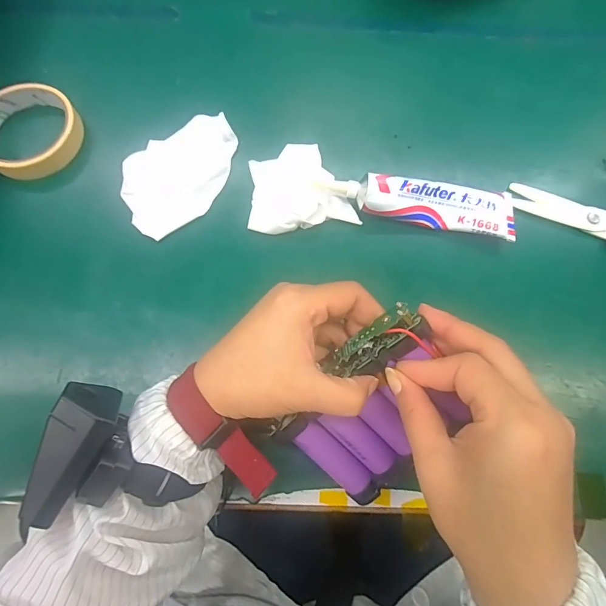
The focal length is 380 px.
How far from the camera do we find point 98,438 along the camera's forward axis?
7.51 inches

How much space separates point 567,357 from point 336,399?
0.726 ft

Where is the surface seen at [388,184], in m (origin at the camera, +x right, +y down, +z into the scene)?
(0.071, -0.098, 0.314)

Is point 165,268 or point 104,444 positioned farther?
point 165,268

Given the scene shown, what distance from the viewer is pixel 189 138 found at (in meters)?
0.345

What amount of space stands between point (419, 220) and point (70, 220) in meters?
0.300

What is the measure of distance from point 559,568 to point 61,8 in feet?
1.963

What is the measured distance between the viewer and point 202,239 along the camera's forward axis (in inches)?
12.82

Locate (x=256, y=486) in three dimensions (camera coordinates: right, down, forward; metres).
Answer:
(-0.027, 0.105, 0.217)

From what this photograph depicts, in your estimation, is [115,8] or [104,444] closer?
[104,444]

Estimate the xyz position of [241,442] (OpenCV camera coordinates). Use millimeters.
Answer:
(-36, 82, 222)

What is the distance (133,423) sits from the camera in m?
0.209

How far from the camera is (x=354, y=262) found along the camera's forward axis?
32.8cm

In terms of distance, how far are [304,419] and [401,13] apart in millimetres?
437

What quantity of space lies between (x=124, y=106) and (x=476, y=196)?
343 millimetres

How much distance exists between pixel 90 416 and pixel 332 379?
12.4 centimetres

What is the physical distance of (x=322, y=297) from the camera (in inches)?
8.48

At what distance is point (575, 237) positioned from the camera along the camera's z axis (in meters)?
0.335

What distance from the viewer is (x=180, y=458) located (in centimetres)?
21.3

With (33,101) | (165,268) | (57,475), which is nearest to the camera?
(57,475)

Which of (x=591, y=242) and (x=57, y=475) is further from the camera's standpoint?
(x=591, y=242)

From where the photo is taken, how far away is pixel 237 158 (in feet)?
1.144

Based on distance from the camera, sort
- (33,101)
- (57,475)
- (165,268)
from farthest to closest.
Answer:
(33,101) > (165,268) > (57,475)
